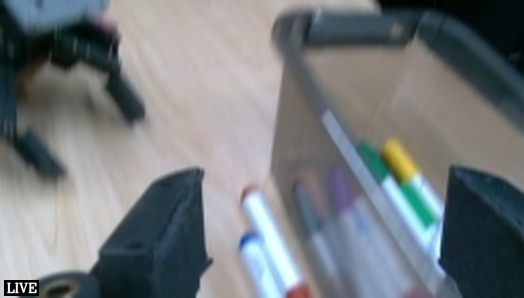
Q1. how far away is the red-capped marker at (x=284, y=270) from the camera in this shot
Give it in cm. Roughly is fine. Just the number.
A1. 29

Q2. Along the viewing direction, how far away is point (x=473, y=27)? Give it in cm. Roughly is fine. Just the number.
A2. 155

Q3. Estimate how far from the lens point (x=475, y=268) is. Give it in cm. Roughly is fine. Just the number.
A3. 8

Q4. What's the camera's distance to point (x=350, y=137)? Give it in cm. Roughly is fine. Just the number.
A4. 22

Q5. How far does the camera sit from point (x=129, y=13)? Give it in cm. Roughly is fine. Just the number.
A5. 51

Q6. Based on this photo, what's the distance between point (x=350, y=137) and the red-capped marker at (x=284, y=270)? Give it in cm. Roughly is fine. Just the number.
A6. 12

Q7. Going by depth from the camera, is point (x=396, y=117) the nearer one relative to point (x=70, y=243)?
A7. nope

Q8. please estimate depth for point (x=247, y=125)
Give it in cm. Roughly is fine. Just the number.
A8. 41

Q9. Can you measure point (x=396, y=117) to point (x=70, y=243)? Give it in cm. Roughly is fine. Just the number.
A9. 28

